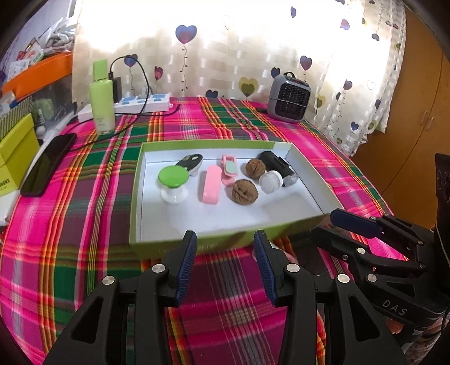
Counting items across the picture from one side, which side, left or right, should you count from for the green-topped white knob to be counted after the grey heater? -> right
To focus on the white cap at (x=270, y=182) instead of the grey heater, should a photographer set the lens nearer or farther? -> nearer
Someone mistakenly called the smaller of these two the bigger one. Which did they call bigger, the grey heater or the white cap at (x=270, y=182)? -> the white cap
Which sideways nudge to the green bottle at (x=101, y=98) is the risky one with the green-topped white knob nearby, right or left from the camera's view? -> right
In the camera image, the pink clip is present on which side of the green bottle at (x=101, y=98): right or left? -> right
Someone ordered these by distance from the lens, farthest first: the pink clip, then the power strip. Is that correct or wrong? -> wrong
